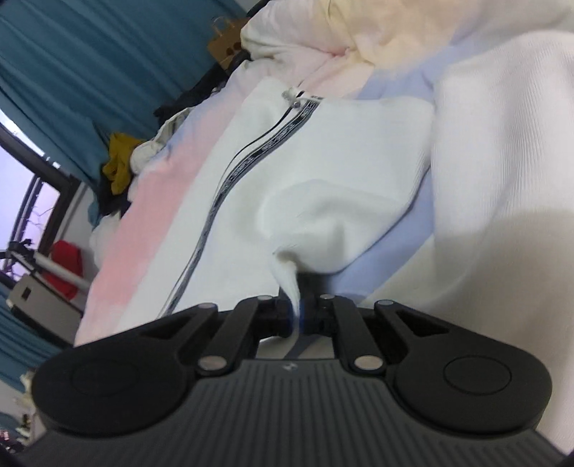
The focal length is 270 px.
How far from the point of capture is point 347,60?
0.931ft

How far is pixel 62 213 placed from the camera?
1.224 metres

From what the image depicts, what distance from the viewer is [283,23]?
0.378 m

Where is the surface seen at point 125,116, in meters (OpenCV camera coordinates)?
(-0.990, -0.649, 1.272)

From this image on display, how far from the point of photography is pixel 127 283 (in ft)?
1.218

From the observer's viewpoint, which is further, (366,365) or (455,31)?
(455,31)

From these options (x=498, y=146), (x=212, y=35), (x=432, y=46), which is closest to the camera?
(x=498, y=146)

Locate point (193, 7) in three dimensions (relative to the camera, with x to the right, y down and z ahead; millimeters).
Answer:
(-667, -1486, 1268)

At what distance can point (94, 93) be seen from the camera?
3.605 feet

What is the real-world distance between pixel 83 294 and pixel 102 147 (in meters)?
0.846

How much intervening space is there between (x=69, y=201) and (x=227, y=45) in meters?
1.354

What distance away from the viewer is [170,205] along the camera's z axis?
373 millimetres

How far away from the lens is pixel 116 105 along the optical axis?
1217 mm

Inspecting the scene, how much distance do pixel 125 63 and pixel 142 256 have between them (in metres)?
1.518

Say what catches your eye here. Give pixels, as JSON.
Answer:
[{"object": "garment", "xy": [323, 223]}]

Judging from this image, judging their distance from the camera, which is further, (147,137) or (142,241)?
(147,137)

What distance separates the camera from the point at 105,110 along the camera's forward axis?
3.885ft

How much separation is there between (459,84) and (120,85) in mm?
1718
